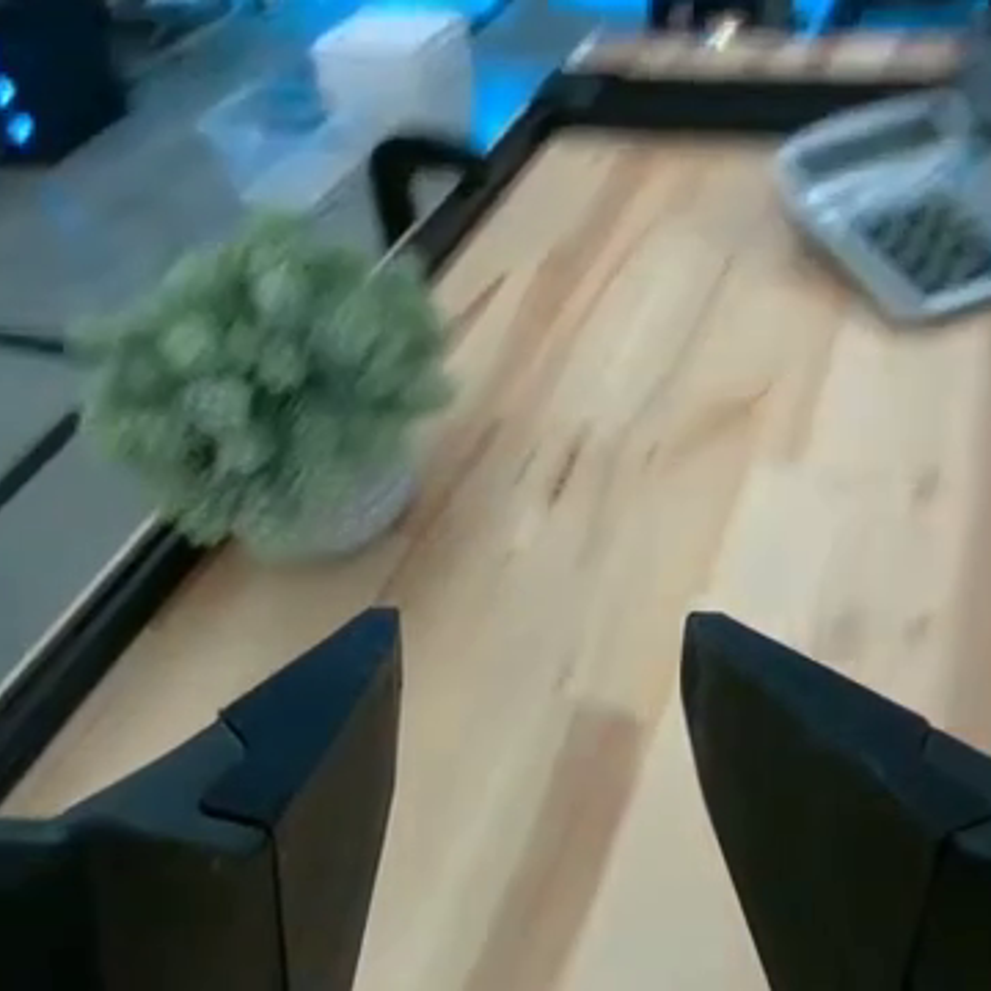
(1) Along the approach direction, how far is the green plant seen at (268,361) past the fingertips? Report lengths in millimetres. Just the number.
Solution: 232
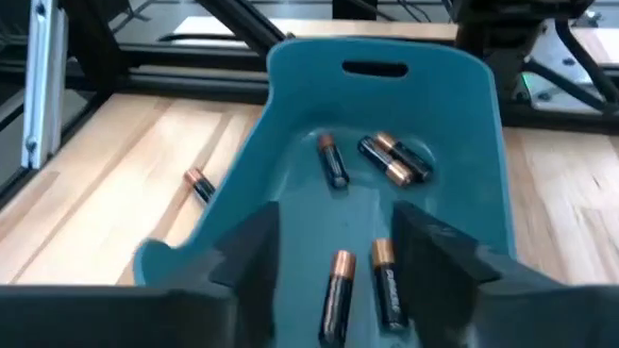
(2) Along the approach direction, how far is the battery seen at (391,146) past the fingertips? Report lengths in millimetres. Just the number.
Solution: 147
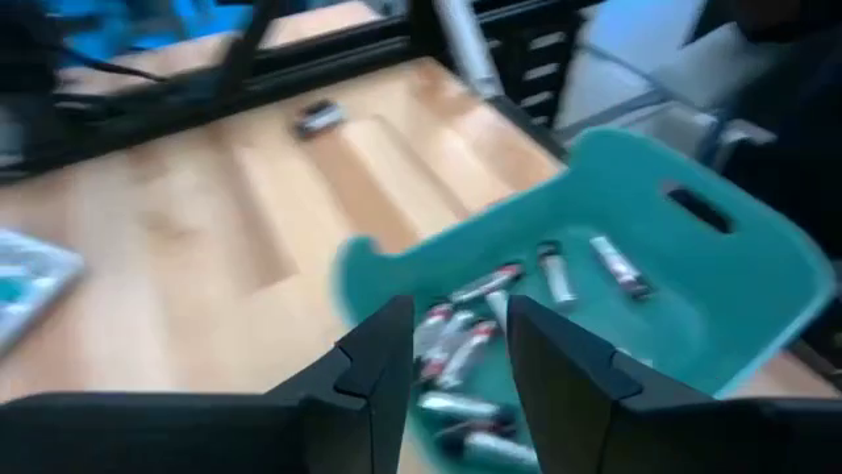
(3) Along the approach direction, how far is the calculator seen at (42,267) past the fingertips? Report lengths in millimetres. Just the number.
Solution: 164
